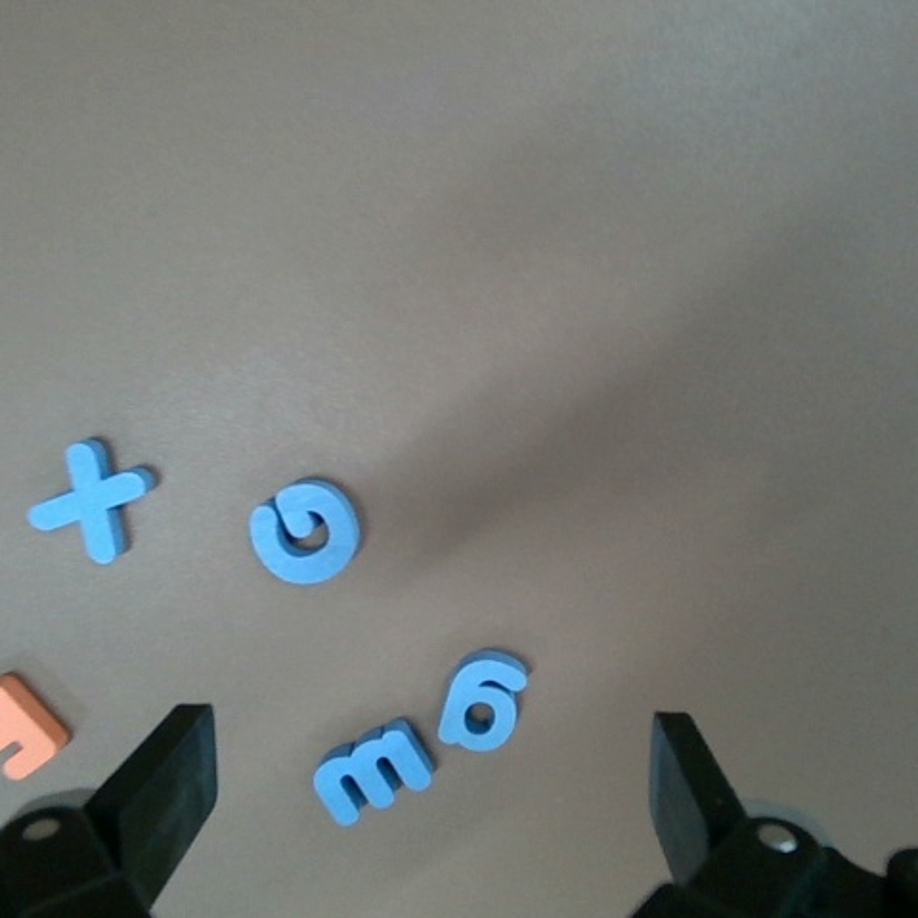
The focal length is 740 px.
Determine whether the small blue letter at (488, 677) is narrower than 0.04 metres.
Yes
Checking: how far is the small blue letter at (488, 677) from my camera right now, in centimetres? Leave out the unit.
24
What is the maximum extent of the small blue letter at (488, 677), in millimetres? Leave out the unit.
35
